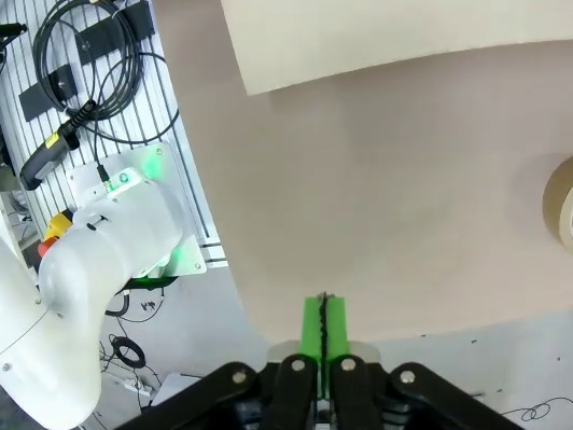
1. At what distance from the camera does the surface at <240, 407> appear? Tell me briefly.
Roughly 10.0 centimetres.
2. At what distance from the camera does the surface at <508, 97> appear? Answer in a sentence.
The surface at <508, 97> sits about 34.2 centimetres away.
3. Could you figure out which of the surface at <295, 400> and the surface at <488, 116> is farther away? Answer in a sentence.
It would be the surface at <488, 116>.
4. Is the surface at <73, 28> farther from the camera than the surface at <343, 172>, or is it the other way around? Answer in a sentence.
That's the surface at <73, 28>.
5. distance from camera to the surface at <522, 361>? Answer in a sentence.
The depth is 149.5 centimetres.
